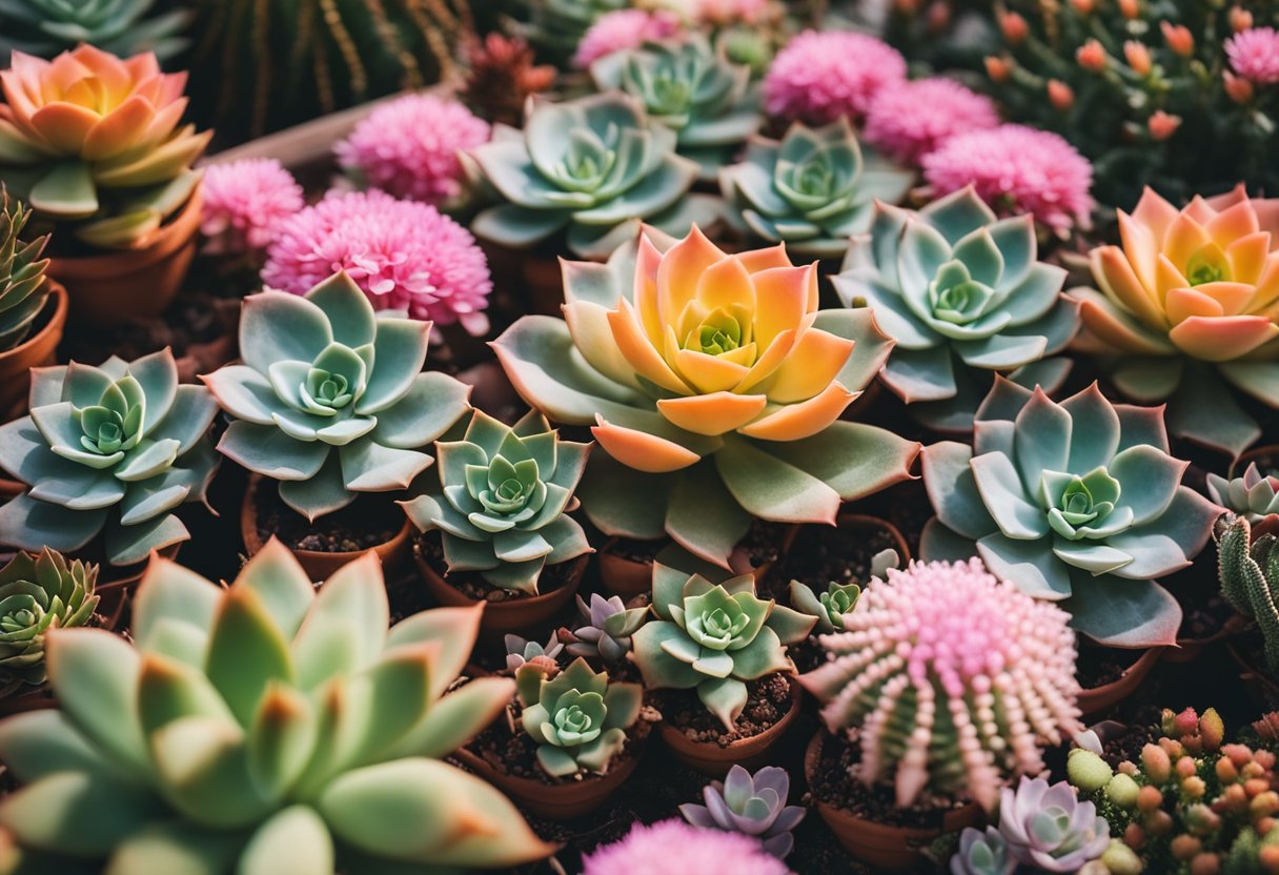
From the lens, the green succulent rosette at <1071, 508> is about 57.2 centimeters away.
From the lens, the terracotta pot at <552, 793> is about 53.6 centimeters away.
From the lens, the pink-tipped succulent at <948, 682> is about 49.3 centimeters away.
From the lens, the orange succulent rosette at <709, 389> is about 57.7 centimeters away.
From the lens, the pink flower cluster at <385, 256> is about 62.4 centimeters away.
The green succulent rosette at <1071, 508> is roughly 9.4 centimeters across.
